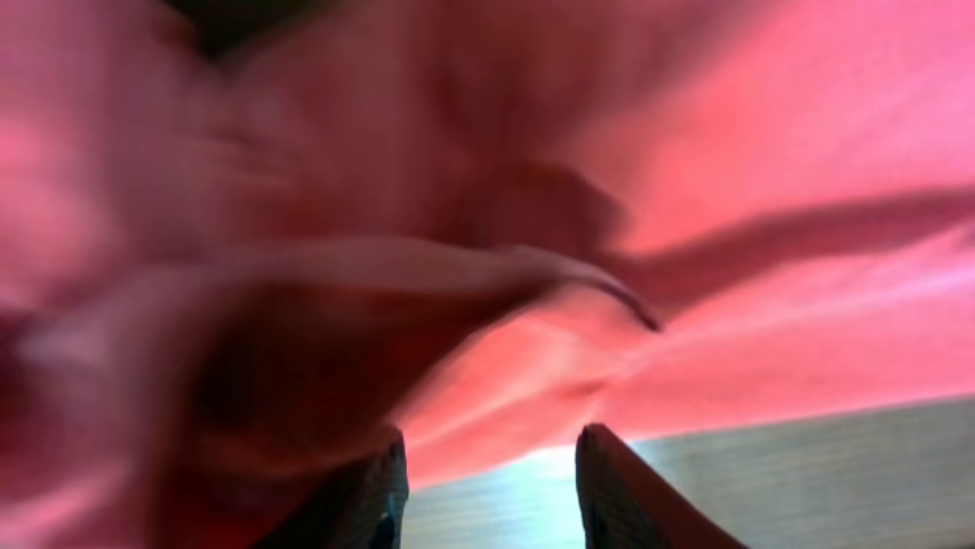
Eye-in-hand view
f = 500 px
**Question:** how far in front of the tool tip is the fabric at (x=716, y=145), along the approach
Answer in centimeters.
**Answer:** About 6.2 centimeters along the axis.

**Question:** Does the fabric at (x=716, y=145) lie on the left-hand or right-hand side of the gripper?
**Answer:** Right for the fabric at (x=716, y=145).

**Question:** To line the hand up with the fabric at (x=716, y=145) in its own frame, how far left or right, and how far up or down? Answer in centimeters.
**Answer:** Move the gripper 6.1 centimeters right and 4.6 centimeters up.

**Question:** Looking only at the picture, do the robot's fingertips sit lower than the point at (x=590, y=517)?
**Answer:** No.

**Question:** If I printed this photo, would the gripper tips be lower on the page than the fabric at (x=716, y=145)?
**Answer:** Yes.

